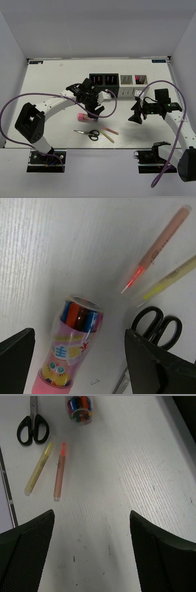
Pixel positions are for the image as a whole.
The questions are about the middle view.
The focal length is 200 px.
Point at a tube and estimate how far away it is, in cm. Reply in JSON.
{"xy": [68, 355], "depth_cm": 19.9}
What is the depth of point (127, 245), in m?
0.222
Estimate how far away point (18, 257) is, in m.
0.210
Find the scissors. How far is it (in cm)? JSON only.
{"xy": [155, 327], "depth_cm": 24.4}
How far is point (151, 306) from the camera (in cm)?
24.2
